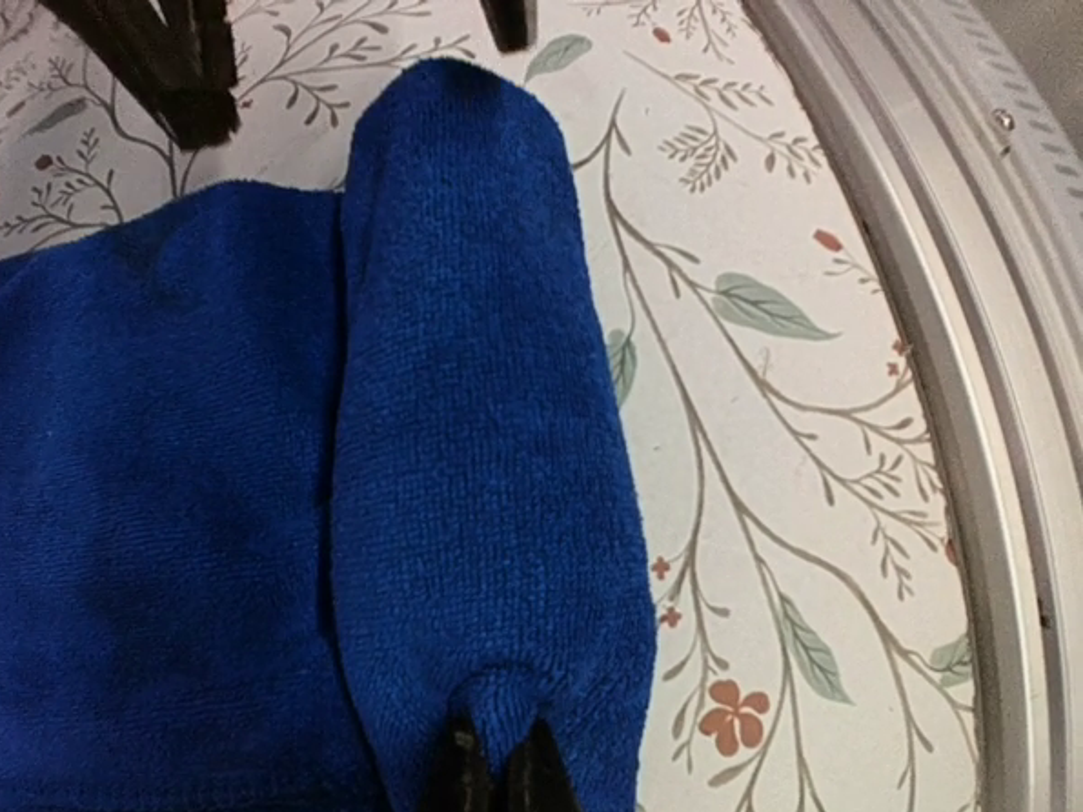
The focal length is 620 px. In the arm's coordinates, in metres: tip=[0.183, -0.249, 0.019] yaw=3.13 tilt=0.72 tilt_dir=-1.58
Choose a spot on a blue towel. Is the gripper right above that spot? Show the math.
Blue towel: pixel (146, 650)
Where the gripper would land: (498, 720)
Error right in the picture ≈ -0.068 m
Error up in the picture ≈ 0.010 m
Picture right, in the arm's axes = (cos(yaw), sin(yaw)) = (cos(3.13), sin(3.13)) = (-1.000, 0.012)
Picture up, in the arm's axes = (-sin(yaw), cos(yaw)) = (-0.012, -1.000)
Move = error right * picture right + error up * picture up = -0.068 * (-1.000, 0.012) + 0.010 * (-0.012, -1.000) = (0.068, -0.011) m
Goal = tip + move = (0.183, -0.249) + (0.068, -0.011) = (0.251, -0.260) m
Length of the move = sqrt(0.068^2 + (-0.011)^2) = 0.069 m
Lined up (within 0.02 m)? 0.069 >= 0.02, so no
